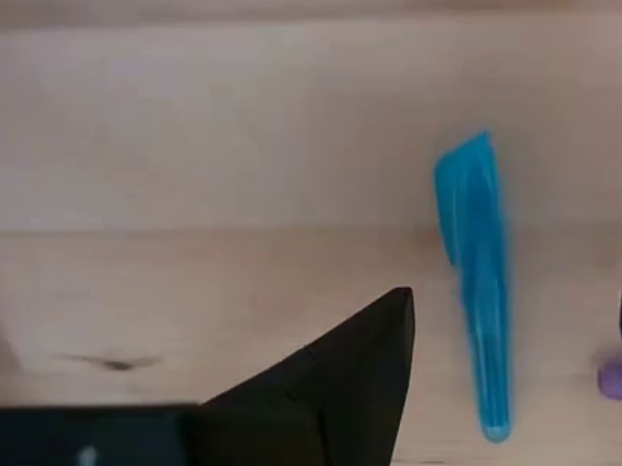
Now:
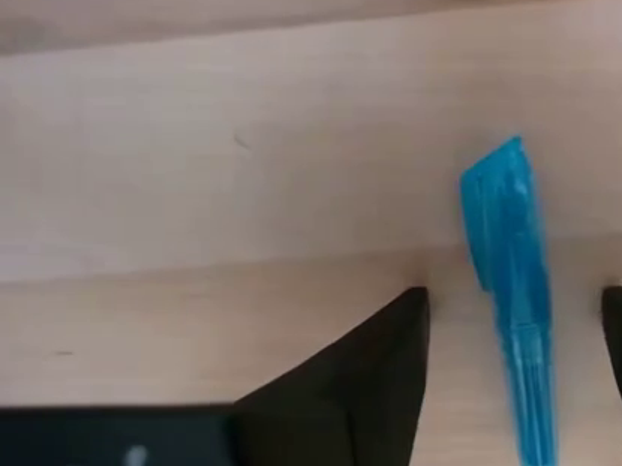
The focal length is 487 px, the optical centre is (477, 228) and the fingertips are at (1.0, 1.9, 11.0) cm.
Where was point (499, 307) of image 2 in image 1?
[465, 281]
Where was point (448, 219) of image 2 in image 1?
[427, 200]
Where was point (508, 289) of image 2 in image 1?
[473, 266]
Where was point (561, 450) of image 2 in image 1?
[515, 412]
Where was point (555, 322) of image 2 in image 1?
[513, 297]
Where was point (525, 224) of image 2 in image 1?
[489, 210]
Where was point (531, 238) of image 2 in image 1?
[494, 223]
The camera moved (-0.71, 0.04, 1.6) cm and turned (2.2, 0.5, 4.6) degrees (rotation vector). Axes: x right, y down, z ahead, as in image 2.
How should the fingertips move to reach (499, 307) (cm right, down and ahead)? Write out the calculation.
Same point in image 1: (465, 281)
Lens distortion: small
With the camera's turn undone = (465, 281) rotated by (-2.2, -0.5, -4.6) degrees = (466, 301)
Disparity in x = 466 - 499 = -33 px
Pixels from centre = 466 - 477 = -11 px
Depth = (focal length × move right - pixels from centre × move ahead) / disparity = (487 × (-0.71) - (-11) × 1.6) / (-33) = (-345.77 - (-17.6)) / (-33) = -328.17 / (-33) = 9.9 cm
Right of the camera = (x - centre x) × depth / focal length = (499 - 477) × 9.9 / 487 = 0.4 cm
Down from the camera = (y - centre y) × depth / focal length = (307 - 228) × 9.9 / 487 = 1.6 cm
From the fingertips = (right, down, depth) - fingertips = (0.4, 1.6, 9.9) - (1.0, 1.9, 11.0) = (-0.6, -0.3, -1.1) cm
Is that point where the fingertips would close? yes
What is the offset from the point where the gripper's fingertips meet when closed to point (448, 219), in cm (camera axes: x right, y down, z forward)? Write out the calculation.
Same point in image 1: (427, 200)
Lens distortion: small
With the camera's turn undone = (427, 200) rotated by (-2.2, -0.5, -4.6) degrees = (421, 223)
Disparity in x = 421 - 448 = -27 px
Pixels from centre = 421 - 477 = -56 px
Depth = (focal length × move right - pixels from centre × move ahead) / disparity = (487 × (-0.71) - (-56) × 1.6) / (-27) = (-345.77 - (-89.6)) / (-27) = -256.17 / (-27) = 9.5 cm
Right of the camera = (x - centre x) × depth / focal length = (448 - 477) × 9.5 / 487 = -0.6 cm
Down from the camera = (y - centre y) × depth / focal length = (219 - 228) × 9.5 / 487 = -0.2 cm
From the fingertips = (right, down, depth) - fingertips = (-0.6, -0.2, 9.5) - (1.0, 1.9, 11.0) = (-1.6, -2.1, -1.5) cm
Is that point where the fingertips would close? no
